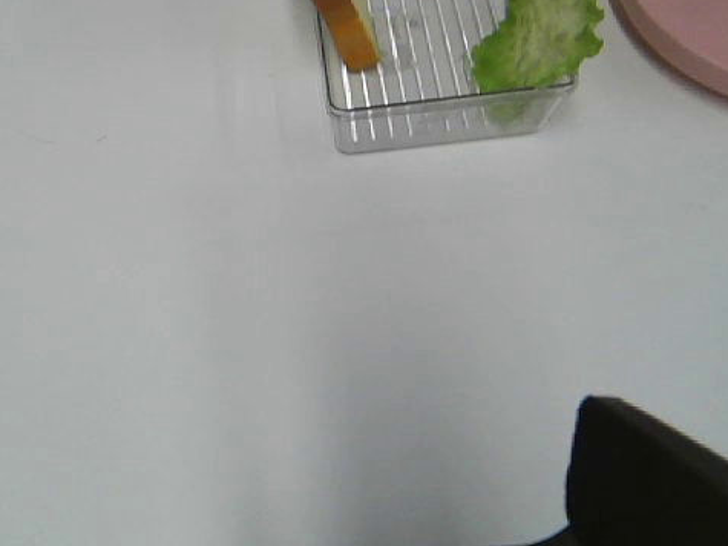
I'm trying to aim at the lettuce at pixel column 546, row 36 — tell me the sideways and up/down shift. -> 15.9 cm to the right; 3.6 cm up
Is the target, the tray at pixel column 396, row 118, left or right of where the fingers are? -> right
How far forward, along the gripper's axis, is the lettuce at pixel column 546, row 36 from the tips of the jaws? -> approx. 33.0 cm
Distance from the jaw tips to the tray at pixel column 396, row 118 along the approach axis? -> approx. 31.1 cm
